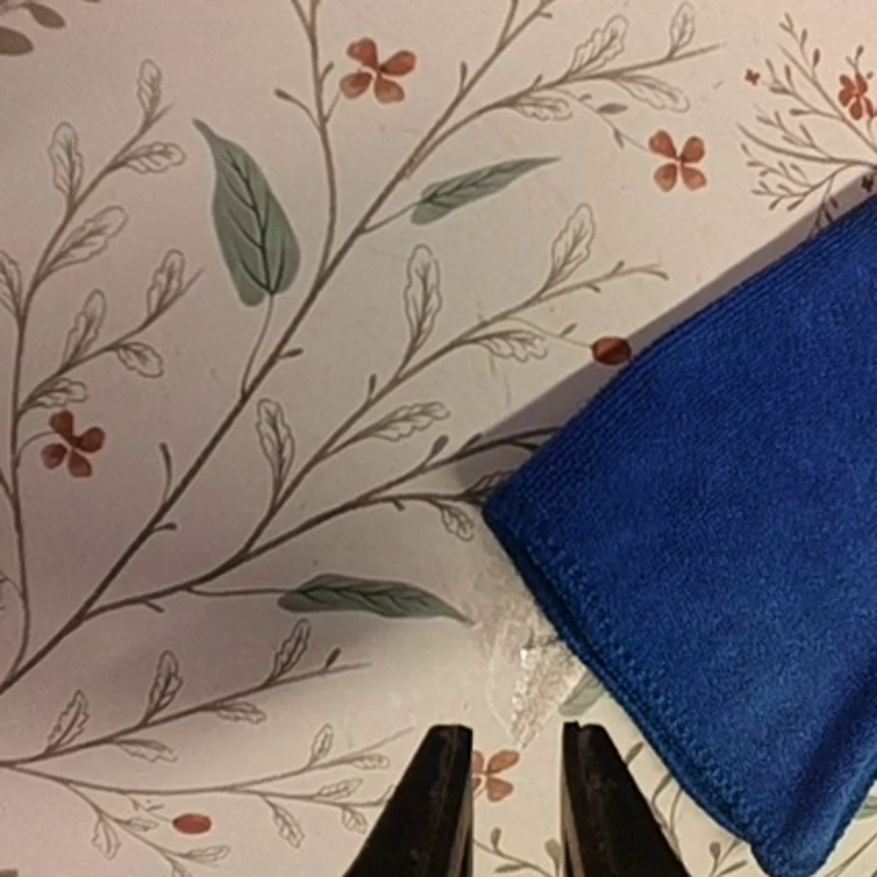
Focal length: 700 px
Robot, how far are your fingertips from the blue towel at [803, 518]?
8.5 cm.
